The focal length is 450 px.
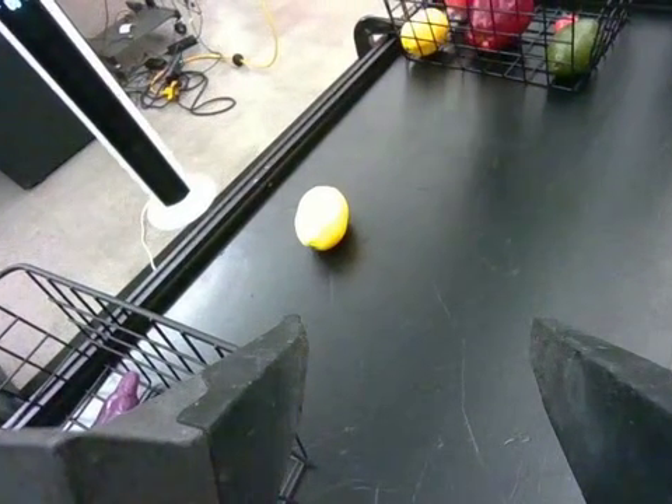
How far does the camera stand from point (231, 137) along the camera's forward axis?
2.233m

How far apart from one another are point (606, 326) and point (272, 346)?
1.044ft

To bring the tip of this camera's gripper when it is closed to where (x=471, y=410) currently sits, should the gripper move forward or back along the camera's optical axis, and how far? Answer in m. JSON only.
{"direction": "forward", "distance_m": 0.209}

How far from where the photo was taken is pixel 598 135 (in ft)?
1.418

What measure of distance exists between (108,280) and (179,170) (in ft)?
1.647

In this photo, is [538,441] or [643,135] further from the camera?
[643,135]

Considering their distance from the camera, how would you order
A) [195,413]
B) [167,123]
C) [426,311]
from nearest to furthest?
1. [195,413]
2. [426,311]
3. [167,123]

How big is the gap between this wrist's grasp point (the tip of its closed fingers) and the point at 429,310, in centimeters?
27.6

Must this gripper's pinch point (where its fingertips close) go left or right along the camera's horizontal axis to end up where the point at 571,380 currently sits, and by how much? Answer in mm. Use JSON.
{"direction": "right", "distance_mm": 24}

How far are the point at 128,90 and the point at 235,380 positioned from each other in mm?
3219

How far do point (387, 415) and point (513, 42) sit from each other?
0.483 metres

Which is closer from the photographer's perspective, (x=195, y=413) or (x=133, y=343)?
(x=195, y=413)

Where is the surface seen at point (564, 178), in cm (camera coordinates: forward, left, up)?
(41.3, -21.8, 7.0)

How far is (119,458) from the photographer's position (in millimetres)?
44

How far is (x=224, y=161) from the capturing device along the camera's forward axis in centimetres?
213.5

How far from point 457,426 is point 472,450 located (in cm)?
1.9

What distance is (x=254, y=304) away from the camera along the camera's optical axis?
440mm

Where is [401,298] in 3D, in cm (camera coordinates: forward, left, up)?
(39.1, -5.7, -4.1)

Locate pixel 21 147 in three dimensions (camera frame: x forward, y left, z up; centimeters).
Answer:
(228.7, 147.6, 49.2)

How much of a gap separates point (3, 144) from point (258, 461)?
267.4 centimetres

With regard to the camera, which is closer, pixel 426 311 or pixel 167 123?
pixel 426 311

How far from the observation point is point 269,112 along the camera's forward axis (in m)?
2.272

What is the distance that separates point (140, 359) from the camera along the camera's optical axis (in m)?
0.443

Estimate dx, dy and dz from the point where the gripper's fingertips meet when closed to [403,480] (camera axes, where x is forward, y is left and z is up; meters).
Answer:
(0.198, -0.026, -0.137)

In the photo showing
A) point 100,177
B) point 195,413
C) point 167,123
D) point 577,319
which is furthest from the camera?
point 167,123

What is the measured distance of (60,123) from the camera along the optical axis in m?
2.359

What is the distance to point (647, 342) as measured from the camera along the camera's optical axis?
0.303 meters
